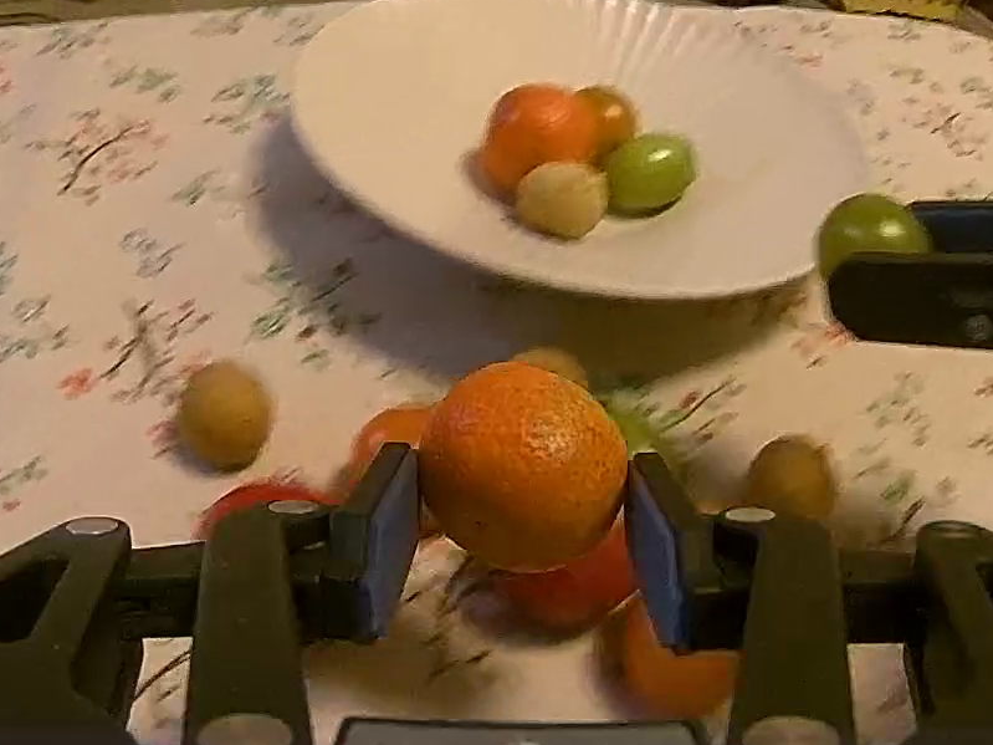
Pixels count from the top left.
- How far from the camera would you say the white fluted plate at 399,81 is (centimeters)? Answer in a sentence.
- The white fluted plate at 399,81 appears at a camera distance of 34.8 centimeters.
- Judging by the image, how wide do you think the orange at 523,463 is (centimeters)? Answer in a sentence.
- The real-world width of the orange at 523,463 is close to 3.4 centimeters.
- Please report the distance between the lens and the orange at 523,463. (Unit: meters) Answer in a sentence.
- The camera is separated from the orange at 523,463 by 0.142 meters.
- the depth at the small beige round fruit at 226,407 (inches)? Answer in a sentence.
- The depth of the small beige round fruit at 226,407 is 8.8 inches.
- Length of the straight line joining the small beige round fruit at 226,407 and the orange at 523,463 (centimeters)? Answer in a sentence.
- The distance from the small beige round fruit at 226,407 to the orange at 523,463 is 11.1 centimeters.
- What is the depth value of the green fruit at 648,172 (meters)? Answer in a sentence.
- The green fruit at 648,172 appears at a camera distance of 0.328 meters.
